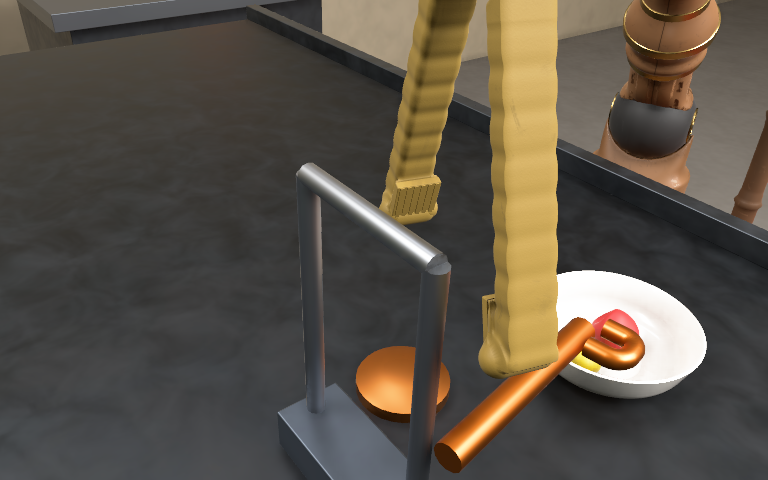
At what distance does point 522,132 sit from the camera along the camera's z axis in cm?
30.3

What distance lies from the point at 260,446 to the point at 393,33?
145.67 inches

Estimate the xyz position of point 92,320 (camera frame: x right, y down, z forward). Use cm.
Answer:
(-31.0, 8.6, 70.2)

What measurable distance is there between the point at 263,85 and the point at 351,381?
2.756ft

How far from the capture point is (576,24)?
5.007 metres

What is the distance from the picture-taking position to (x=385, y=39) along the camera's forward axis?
3.964 m

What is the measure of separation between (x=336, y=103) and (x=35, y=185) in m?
0.541

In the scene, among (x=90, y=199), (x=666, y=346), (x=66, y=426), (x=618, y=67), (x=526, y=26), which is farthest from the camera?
(x=618, y=67)

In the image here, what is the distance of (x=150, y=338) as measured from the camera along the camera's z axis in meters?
0.681

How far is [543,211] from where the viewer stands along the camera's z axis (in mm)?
317

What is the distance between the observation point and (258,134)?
111.8 centimetres

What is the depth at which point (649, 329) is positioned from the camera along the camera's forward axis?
691 mm

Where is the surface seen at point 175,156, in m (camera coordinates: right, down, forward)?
(-0.328, -0.132, 1.038)

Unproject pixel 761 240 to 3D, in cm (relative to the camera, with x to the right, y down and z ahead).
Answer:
(46.7, 0.1, 81.6)

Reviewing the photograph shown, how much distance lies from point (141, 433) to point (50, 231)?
38.8 cm

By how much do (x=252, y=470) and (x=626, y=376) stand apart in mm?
365

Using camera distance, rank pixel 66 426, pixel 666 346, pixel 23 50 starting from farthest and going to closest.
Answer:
pixel 23 50 > pixel 666 346 > pixel 66 426

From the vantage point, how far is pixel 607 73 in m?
4.335

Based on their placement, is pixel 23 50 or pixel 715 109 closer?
pixel 23 50

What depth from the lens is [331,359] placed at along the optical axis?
0.663 metres

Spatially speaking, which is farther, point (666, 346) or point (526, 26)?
point (666, 346)

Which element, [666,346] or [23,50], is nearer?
[666,346]

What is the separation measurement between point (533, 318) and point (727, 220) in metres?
0.643
